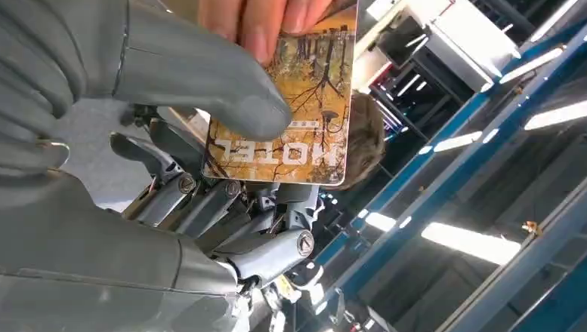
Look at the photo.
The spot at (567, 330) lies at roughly 1.44 m from the camera.
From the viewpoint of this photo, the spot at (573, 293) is 1.52 m away.
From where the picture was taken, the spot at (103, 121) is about 2.08 m away.
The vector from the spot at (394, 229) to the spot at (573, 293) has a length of 2.43 m.
